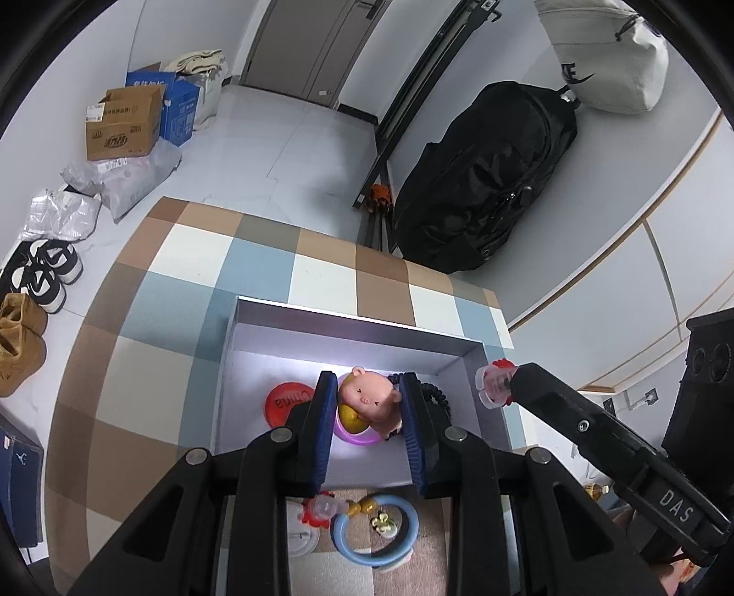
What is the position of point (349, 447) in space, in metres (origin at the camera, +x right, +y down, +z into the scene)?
(-0.011, 0.093, 0.179)

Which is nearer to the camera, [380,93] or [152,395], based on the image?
[152,395]

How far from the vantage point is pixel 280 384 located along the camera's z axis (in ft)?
0.61

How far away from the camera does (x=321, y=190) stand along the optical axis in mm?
1106

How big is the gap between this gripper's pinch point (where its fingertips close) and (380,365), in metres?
0.09

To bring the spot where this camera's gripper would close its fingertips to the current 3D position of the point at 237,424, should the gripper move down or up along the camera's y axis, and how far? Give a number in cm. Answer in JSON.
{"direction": "down", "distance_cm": 3.6}

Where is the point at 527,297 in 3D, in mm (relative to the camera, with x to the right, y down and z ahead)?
(279, -26, 434)

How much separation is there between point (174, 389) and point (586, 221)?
0.54 metres

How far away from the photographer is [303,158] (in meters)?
1.20

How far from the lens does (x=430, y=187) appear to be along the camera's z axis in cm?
50.1

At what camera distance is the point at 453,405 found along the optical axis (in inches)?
8.72

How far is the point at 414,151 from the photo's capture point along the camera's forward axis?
1.03 metres

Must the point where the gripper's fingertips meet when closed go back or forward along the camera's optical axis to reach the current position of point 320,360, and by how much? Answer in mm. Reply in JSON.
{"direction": "forward", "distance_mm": 73}

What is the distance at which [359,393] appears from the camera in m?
0.11

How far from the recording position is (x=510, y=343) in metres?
0.33

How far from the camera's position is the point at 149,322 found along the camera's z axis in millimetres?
162

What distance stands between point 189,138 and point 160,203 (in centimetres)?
117.5

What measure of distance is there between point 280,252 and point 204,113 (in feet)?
4.44

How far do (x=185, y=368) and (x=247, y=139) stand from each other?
4.569 feet

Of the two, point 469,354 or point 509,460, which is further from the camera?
point 469,354

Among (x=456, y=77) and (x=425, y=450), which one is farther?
(x=456, y=77)

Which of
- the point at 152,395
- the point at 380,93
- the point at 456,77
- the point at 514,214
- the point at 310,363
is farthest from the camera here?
the point at 380,93

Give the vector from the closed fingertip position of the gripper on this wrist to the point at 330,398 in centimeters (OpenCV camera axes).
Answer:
(-1.3, -0.3, -2.8)

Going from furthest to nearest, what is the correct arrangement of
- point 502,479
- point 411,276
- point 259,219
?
point 411,276 > point 259,219 > point 502,479

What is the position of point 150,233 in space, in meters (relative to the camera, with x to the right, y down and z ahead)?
(-0.198, -0.073, 0.196)

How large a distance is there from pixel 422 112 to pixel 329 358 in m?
1.28

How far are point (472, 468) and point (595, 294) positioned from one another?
51.5cm
